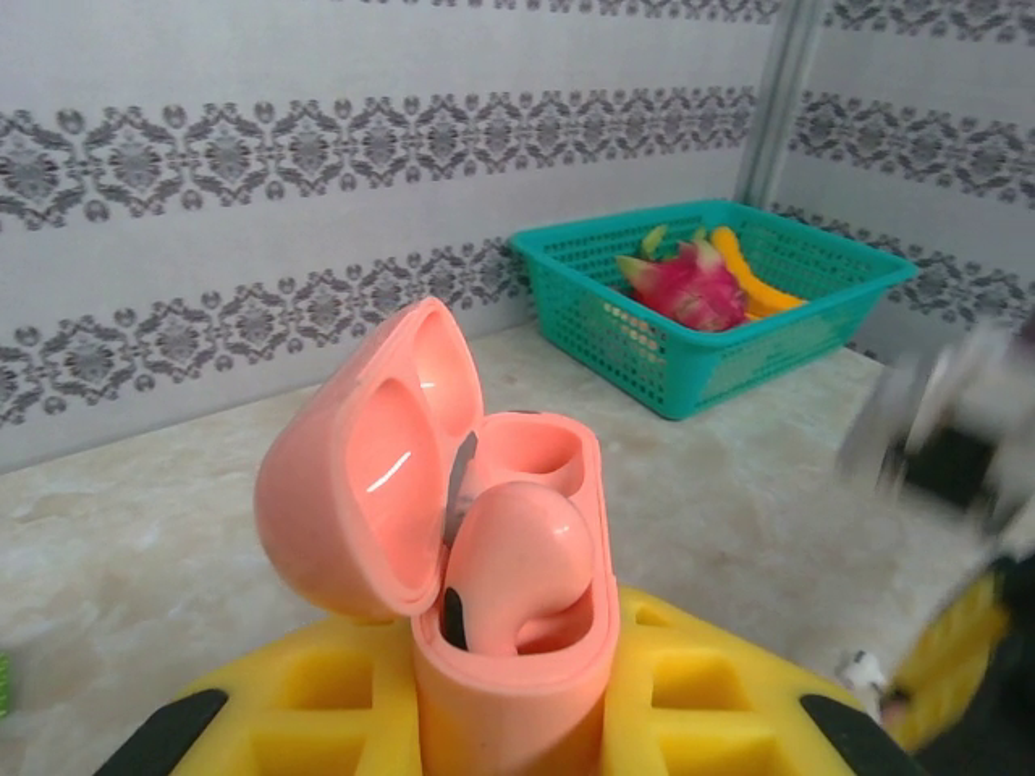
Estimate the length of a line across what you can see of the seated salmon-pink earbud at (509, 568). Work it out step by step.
Physical size: about 1.4 cm
Endpoints: (450, 554), (586, 588)
Size in pixels = sqrt((586 - 450)^2 + (588 - 554)^2) = 140 px
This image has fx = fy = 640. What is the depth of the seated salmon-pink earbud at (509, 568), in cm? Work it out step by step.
Distance = focal length * physical size / size in pixels = 640 * 1.4 / 140 = 6.4 cm
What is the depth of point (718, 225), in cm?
79.9
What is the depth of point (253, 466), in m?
0.48
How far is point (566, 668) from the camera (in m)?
0.06
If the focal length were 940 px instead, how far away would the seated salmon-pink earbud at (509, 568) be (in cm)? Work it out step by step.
Distance = focal length * physical size / size in pixels = 940 * 1.4 / 140 = 9.4 cm
